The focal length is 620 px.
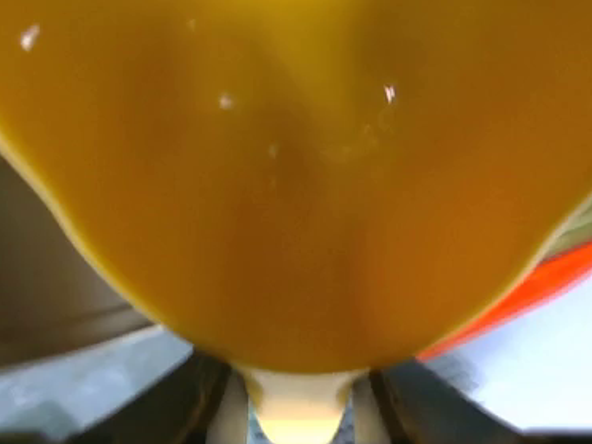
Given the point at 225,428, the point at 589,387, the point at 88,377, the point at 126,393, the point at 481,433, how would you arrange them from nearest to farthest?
the point at 481,433 → the point at 225,428 → the point at 88,377 → the point at 126,393 → the point at 589,387

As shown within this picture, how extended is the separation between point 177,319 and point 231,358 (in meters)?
0.017

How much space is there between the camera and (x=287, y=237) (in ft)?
0.301

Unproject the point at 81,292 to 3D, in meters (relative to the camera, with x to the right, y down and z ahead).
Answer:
(-0.050, 0.017, 0.147)

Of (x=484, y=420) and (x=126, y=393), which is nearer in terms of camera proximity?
(x=484, y=420)

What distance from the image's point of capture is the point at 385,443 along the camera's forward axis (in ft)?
0.277

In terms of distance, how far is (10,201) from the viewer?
5.95 inches

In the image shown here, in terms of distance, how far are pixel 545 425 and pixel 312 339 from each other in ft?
2.351

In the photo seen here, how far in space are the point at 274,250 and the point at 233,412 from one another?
3.1 centimetres

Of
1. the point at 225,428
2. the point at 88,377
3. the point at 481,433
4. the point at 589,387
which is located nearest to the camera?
the point at 481,433

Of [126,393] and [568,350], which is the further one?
[568,350]

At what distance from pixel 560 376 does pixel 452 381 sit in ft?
0.436

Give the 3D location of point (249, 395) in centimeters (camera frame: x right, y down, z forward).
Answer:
(-0.9, 3.4, 12.0)

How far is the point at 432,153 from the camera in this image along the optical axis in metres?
0.084

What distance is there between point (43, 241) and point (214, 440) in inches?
3.38

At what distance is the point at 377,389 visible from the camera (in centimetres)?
9.7

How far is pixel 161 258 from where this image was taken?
0.088 meters

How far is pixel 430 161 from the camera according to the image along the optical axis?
0.085 metres

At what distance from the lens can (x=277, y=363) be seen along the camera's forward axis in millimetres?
96

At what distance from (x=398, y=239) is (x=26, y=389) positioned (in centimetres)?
29.1

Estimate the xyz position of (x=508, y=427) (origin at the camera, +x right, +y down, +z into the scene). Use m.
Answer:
(0.028, 0.027, 0.080)

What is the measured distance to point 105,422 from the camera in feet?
0.269

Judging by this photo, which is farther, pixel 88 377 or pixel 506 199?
pixel 88 377
